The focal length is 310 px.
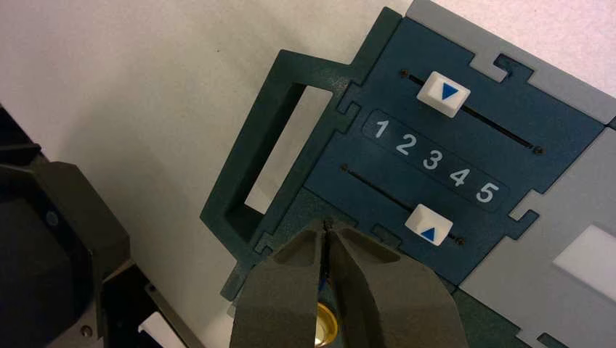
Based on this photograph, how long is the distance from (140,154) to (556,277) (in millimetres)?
337

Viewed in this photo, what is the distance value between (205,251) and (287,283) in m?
0.26

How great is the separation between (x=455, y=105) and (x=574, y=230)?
84 millimetres

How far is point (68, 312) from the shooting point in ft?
0.68

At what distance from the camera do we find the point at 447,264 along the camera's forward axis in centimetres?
16.2

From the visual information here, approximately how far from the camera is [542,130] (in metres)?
0.14

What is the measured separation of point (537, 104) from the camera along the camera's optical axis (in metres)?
0.14

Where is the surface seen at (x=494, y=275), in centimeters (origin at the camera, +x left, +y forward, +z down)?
(-9.8, 15.7, 5.1)

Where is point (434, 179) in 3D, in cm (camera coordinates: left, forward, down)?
(-6.6, 15.4, 0.2)

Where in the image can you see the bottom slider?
(428, 224)

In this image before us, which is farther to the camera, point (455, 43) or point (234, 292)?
point (234, 292)

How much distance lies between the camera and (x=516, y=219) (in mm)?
148

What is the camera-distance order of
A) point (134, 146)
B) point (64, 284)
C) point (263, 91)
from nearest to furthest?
point (263, 91) < point (64, 284) < point (134, 146)

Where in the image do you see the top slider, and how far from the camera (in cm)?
(445, 93), 13.2 cm

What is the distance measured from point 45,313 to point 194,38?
23.0 centimetres

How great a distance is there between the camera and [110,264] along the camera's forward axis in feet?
0.71

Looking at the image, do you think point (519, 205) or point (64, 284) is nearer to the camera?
point (519, 205)

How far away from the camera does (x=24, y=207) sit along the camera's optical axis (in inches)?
7.54

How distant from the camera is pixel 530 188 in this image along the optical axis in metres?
0.14

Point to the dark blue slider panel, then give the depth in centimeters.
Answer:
(502, 109), 14.0 centimeters
